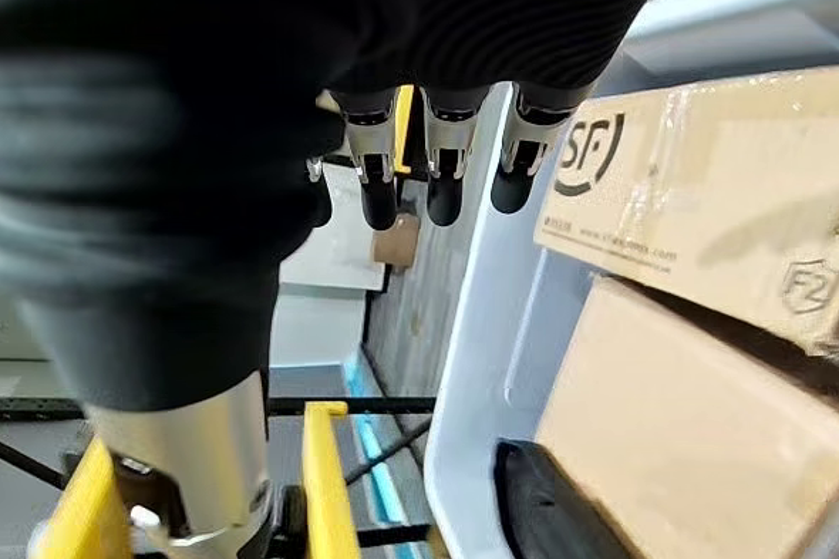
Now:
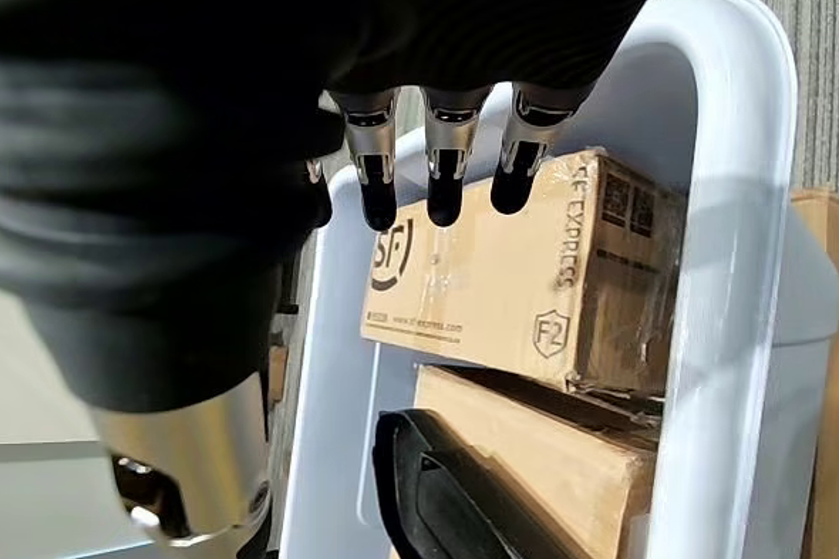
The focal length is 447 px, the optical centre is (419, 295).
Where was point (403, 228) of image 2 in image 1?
[608, 124]
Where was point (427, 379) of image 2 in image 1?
[602, 292]
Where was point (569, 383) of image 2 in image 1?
[818, 345]
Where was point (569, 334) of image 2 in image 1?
[836, 292]
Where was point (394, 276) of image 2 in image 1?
[587, 182]
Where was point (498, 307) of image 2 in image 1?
[733, 243]
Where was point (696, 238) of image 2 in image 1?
out of view
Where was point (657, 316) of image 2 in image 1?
out of view
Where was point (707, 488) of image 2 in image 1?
out of view
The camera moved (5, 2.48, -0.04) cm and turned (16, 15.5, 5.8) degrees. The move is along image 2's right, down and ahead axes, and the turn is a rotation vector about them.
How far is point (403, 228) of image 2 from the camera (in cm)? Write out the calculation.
In image 1: (608, 124)
Lens distortion: small
With the camera's turn undone = (608, 124) rotated by (-16, -15.5, -5.8) degrees = (460, 253)
Parallax in x = 460 - 403 = 57 px
Pixels from centre = 460 - 419 = 41 px
Depth = (focal length * move right - pixels from centre * move ahead) / parallax = (447 * 5 - 41 * (-0.04)) / 57 = (2235 - (-1.64)) / 57 = 2236.64 / 57 = 39.2 cm
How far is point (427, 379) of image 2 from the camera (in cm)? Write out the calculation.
In image 1: (602, 292)
Lens distortion: small
With the camera's turn undone = (602, 292) rotated by (-16, -15.5, -5.8) degrees = (480, 404)
Parallax in x = 480 - 427 = 53 px
Pixels from centre = 480 - 419 = 61 px
Depth = (focal length * move right - pixels from centre * move ahead) / parallax = (447 * 5 - 61 * (-0.04)) / 53 = (2235 - (-2.44)) / 53 = 2237.44 / 53 = 42.2 cm
